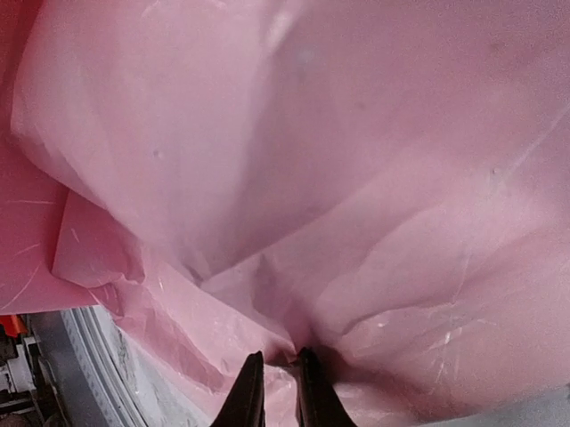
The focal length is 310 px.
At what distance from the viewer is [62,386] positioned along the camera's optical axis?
1.196 feet

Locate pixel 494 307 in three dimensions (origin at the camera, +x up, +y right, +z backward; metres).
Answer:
(-0.026, 0.059, -0.066)

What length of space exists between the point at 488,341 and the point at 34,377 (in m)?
0.94

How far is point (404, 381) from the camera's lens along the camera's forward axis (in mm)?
76

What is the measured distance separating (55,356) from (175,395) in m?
0.38

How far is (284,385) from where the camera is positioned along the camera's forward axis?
0.10 meters

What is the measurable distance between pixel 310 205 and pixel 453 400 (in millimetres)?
76

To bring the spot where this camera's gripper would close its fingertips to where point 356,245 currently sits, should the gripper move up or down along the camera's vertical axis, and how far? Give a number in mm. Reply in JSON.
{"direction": "up", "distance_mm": 42}

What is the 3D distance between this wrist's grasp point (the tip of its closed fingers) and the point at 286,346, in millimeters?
7

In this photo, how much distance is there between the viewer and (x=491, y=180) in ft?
0.21

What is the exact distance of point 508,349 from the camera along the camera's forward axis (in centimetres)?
6.2

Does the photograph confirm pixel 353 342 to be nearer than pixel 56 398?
Yes

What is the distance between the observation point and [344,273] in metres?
0.09

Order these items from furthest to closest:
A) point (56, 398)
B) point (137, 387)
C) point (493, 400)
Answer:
point (56, 398) → point (137, 387) → point (493, 400)

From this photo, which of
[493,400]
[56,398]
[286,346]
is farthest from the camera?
[56,398]

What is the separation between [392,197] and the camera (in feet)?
0.26

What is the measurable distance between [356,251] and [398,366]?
3.7 centimetres

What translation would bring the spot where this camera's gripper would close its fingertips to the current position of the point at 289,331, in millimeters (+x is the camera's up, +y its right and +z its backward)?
(12, 3, -4)

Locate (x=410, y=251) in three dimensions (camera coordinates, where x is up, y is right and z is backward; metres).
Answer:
(-0.011, 0.035, -0.076)

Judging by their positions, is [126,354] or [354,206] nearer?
[354,206]

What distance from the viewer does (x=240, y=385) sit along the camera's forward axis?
72 millimetres

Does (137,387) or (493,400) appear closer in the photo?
(493,400)

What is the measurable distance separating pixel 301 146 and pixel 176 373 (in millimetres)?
123

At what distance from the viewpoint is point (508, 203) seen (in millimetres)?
63

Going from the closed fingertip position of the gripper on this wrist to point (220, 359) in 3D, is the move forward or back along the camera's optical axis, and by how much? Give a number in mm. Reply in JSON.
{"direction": "forward", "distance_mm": 26}

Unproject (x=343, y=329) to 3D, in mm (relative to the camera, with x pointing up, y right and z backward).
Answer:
(-36, 20, -87)
